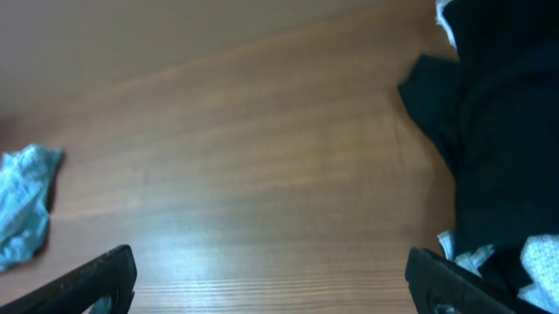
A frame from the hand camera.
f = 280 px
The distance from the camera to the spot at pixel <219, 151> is 19.8 in.
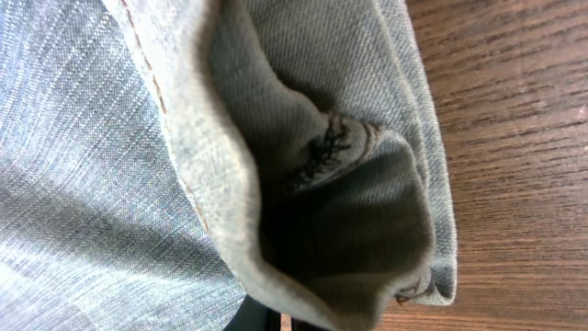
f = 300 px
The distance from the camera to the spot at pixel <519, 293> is 3.3 in.
